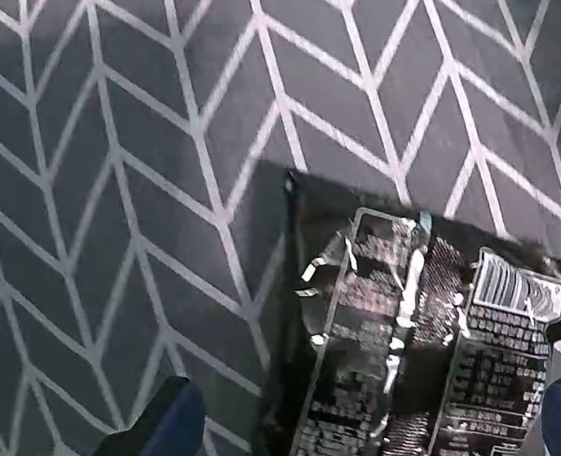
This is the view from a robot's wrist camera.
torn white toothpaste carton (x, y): no torn white toothpaste carton in view
